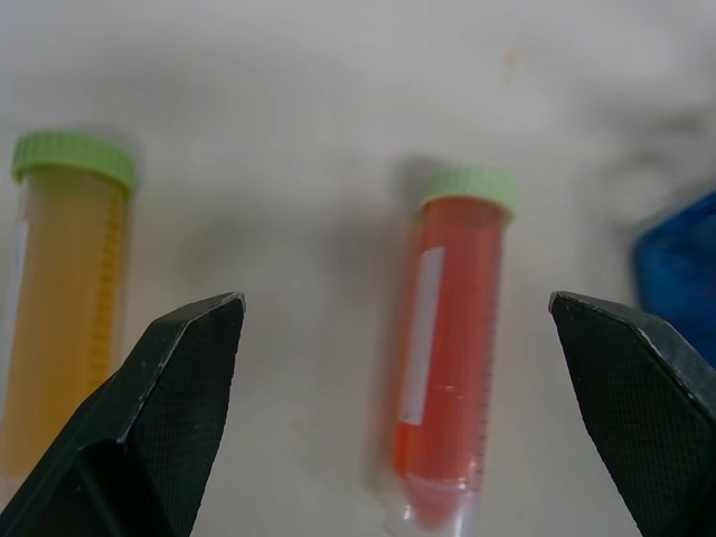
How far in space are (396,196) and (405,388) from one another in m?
0.073

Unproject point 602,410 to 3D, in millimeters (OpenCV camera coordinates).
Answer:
(44, 25, 79)

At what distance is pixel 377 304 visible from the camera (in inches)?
6.23

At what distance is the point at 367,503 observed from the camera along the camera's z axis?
13.9 centimetres

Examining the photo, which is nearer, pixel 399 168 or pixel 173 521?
pixel 173 521

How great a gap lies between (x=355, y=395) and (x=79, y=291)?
0.307ft

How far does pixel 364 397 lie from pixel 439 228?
64 mm

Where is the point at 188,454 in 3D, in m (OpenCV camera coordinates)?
(-0.027, 0.029, 0.068)

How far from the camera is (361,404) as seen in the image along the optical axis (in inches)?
5.79

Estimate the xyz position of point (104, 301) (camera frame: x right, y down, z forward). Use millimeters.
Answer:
(-82, 10, 141)

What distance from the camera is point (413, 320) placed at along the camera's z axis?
0.154 metres

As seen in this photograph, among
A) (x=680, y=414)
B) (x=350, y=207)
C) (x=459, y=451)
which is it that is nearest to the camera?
(x=680, y=414)

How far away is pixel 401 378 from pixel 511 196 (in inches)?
3.02

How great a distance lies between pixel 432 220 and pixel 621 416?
9.9 centimetres

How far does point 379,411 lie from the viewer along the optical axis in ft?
0.484

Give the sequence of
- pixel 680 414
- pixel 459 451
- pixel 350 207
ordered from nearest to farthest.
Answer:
pixel 680 414 < pixel 459 451 < pixel 350 207

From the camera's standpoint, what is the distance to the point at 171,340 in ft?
0.224

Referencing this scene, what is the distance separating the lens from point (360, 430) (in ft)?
0.475

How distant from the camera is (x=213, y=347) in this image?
0.266ft

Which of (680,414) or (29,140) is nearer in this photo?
(680,414)

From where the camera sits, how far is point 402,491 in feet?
0.464

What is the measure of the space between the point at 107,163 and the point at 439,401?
130mm

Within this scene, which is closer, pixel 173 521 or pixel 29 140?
pixel 173 521
